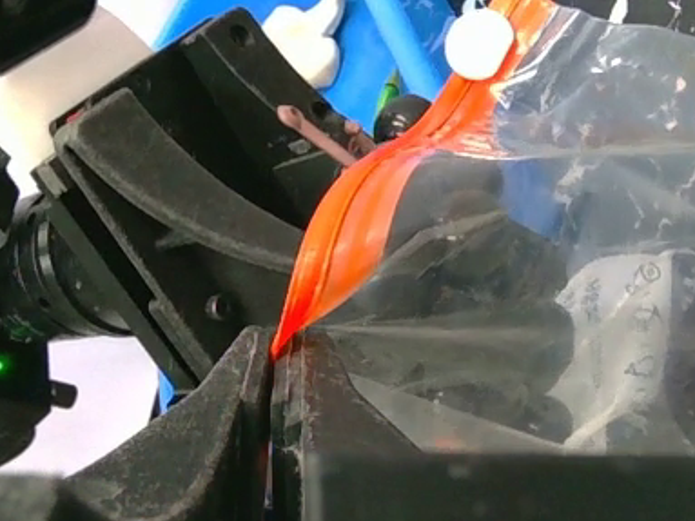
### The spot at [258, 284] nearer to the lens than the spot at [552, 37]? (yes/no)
No

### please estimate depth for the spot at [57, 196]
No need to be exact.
Depth: 0.20 m.

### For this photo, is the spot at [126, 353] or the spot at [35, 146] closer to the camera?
The spot at [35, 146] is in front.

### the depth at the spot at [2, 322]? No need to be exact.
Approximately 0.28 m.

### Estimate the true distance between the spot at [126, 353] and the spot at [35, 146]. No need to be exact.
I get 0.64 m.

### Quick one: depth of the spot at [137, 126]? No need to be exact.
The camera is 0.19 m from the spot at [137, 126].

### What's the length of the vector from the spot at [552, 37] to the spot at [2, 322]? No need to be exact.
Estimated: 0.21 m.

